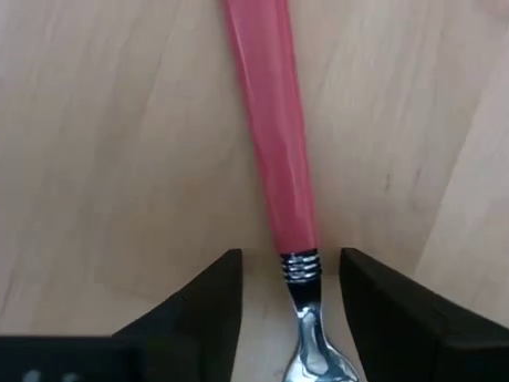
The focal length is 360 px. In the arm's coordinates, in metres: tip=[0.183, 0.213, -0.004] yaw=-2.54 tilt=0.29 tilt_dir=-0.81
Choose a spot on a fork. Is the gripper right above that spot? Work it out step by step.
Fork: pixel (280, 166)
Going straight down, the gripper lands at: (289, 260)
Offset right in the image ≈ -0.004 m
Offset up in the image ≈ 0.028 m
Image right, in the arm's axes = (cos(yaw), sin(yaw)) = (cos(-2.54), sin(-2.54)) = (-0.824, -0.566)
Image up, in the arm's axes = (-sin(yaw), cos(yaw)) = (0.566, -0.824)
Move = offset right · image right + offset up · image up = -0.004 · (-0.824, -0.566) + 0.028 · (0.566, -0.824) = (0.019, -0.021) m
Target = tip + move = (0.183, 0.213) + (0.019, -0.021) = (0.202, 0.192) m
Length of the move = √(0.019² + (-0.021)²) = 0.028 m
Lined up (within 0.02 m)? 0.028 ≥ 0.02, so no
